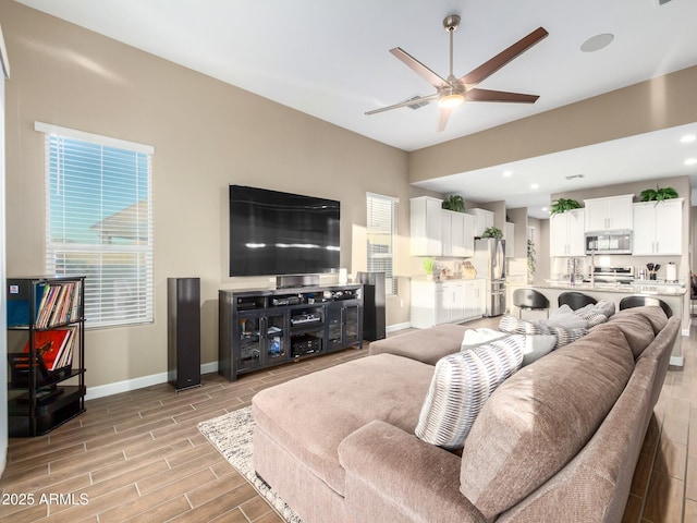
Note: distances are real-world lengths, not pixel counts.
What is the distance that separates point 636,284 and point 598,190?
6.31 ft

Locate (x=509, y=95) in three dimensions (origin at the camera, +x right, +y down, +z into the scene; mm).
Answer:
(1445, -1494, 3045)

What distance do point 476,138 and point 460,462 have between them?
201 inches

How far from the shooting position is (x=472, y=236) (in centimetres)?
725

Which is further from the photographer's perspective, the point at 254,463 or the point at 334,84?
the point at 334,84

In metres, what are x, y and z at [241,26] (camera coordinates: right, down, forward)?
(-0.94, -2.05, 2.95)

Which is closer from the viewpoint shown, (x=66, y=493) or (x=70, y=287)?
(x=66, y=493)

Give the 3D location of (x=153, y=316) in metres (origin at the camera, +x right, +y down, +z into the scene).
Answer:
(-1.93, 0.54, 3.34)

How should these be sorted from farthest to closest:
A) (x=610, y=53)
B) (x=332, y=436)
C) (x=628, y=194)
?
(x=628, y=194), (x=610, y=53), (x=332, y=436)

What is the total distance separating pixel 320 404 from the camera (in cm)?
170

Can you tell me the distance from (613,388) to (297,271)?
3.60 meters

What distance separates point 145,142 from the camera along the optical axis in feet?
10.8

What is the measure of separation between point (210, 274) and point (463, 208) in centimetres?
513

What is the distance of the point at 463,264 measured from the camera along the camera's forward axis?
7508mm

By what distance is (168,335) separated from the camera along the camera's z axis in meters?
3.41

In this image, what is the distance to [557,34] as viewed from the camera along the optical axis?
9.84 ft

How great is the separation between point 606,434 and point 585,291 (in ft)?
13.8

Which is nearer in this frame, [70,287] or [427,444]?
[427,444]

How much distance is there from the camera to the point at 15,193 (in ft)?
8.76

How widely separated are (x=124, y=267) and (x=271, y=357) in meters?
1.70

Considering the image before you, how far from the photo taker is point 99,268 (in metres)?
3.08

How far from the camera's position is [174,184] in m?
3.46

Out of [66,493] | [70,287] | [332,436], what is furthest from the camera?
[70,287]
